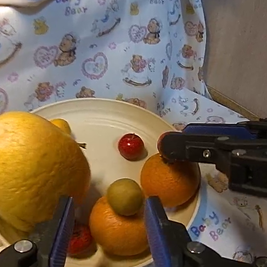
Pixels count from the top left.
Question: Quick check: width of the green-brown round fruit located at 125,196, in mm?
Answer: 22 millimetres

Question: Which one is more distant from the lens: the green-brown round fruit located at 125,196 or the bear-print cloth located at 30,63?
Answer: the bear-print cloth

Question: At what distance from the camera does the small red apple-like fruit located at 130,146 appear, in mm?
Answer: 229 millimetres

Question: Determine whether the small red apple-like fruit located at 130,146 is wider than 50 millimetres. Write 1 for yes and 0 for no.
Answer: 0

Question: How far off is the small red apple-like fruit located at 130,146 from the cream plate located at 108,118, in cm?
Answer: 5.4 centimetres

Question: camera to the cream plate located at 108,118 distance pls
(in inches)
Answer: 10.6 inches

